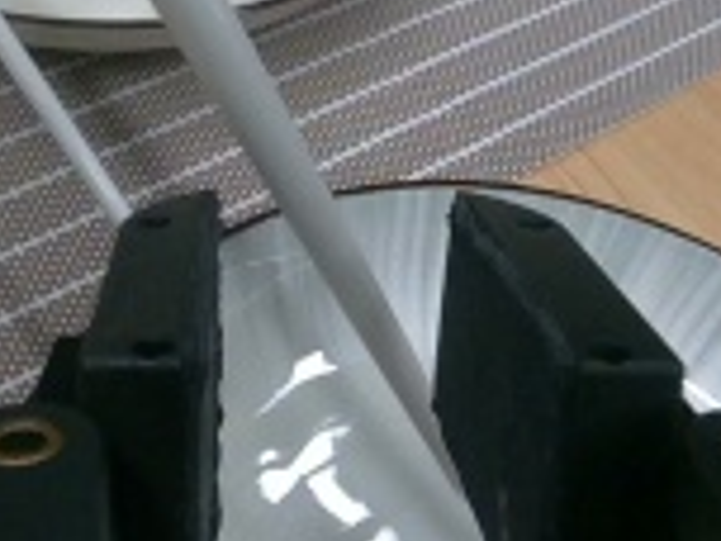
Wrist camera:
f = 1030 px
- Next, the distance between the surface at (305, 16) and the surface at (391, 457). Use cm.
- Roughly 12.0 cm
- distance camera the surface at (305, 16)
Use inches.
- Roughly 10.1 in
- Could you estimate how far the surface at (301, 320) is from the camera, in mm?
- Roughly 181 mm
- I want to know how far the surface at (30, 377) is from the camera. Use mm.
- Roughly 189 mm
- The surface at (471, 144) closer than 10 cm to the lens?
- No
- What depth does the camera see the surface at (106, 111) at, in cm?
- Roughly 22.5 cm
